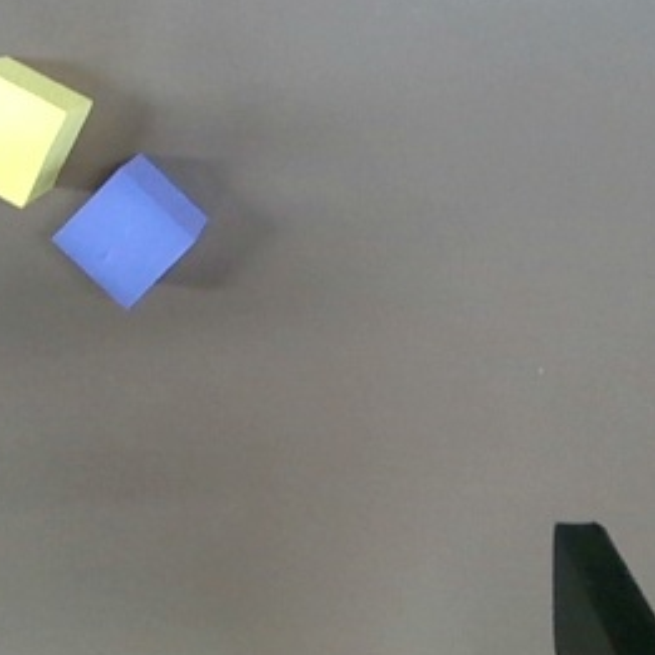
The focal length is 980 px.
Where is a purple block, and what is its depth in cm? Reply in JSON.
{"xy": [139, 224], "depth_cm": 55.6}
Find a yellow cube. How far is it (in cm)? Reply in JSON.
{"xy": [11, 129], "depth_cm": 54.5}
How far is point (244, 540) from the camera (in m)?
0.660
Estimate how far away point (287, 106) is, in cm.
60.2
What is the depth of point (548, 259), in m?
0.619
